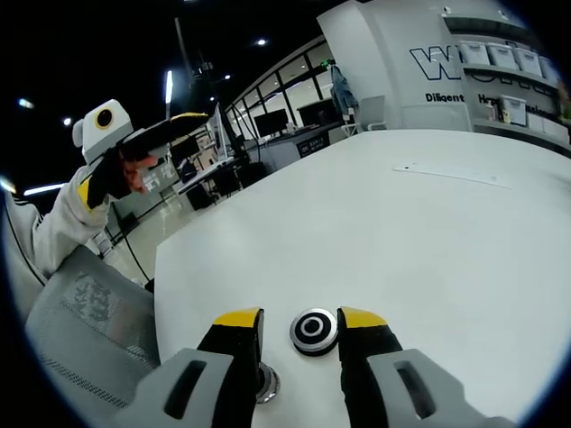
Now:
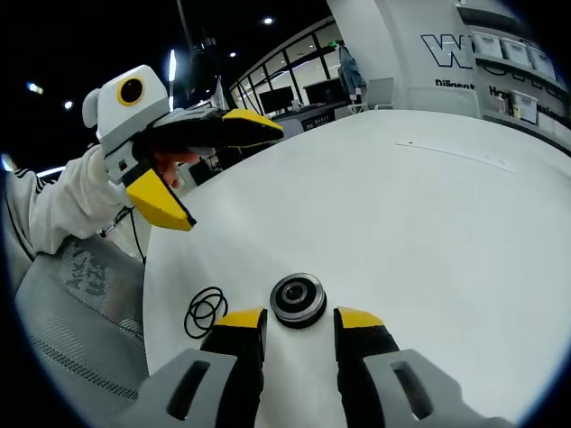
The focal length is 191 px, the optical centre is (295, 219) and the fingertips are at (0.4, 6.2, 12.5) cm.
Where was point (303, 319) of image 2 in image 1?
[320, 349]
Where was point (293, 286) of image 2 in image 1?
[311, 321]
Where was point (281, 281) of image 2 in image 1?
[300, 315]
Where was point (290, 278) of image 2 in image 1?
[308, 313]
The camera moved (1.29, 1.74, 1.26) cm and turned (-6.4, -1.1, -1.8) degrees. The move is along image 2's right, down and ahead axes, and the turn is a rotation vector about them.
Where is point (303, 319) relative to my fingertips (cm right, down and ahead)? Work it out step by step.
Match in image 1: (320, 349)
Lens distortion: too large to triangulate
Depth by eye ≈ 11.9 cm
Right of the camera ≈ 0.6 cm
Down from the camera ≈ 6.9 cm
From the fingertips = (right, down, depth) − fingertips = (0.6, 6.9, 11.9) − (0.4, 6.2, 12.5) = (0.2, 0.7, -0.6) cm
Between the fingers? yes
